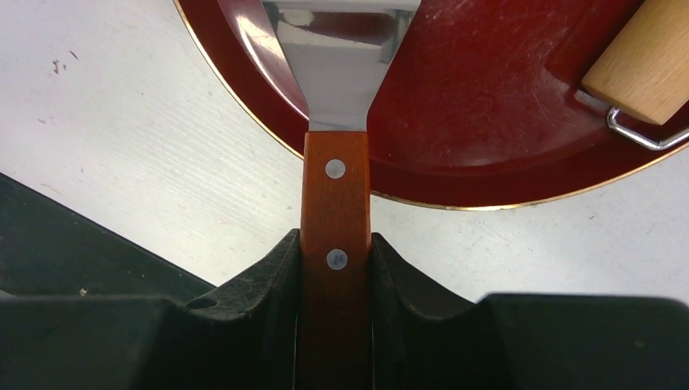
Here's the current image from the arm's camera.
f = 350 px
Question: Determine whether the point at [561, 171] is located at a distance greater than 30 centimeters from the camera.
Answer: no

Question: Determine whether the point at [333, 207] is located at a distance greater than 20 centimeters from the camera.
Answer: no

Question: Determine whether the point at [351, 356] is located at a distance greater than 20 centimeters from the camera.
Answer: no

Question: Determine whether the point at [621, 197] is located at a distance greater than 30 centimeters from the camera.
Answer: no

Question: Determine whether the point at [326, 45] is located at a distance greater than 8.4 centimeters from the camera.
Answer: yes

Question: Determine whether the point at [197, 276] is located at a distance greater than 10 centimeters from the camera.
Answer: yes

